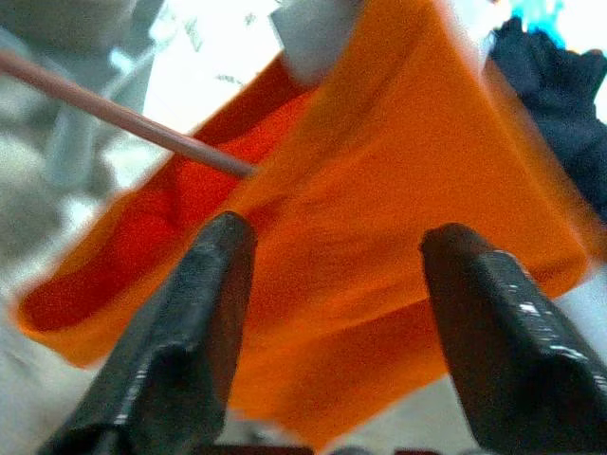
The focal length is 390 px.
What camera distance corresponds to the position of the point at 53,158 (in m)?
0.783

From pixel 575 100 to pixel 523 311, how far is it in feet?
1.471

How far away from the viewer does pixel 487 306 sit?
0.216 feet

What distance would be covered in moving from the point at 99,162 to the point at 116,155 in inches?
1.71

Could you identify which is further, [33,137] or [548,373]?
[33,137]

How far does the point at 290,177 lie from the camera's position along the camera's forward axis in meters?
0.111

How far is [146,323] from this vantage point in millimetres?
60

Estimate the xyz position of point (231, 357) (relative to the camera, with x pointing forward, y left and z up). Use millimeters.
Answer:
(73, 14, -26)

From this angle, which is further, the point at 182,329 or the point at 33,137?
the point at 33,137

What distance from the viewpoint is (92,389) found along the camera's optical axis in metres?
0.057

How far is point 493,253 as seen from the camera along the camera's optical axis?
0.249ft

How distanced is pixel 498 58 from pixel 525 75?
3.8 cm

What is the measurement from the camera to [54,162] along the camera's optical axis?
0.790 meters

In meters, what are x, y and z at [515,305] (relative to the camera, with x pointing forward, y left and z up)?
(0.063, -0.035, -0.013)

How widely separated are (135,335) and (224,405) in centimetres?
2.3

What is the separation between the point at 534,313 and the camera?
0.062 metres

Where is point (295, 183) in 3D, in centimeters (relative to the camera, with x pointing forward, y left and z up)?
(11.1, 0.2, 1.2)

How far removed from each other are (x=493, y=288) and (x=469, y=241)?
0.84 inches

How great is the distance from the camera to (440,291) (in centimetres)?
9.1
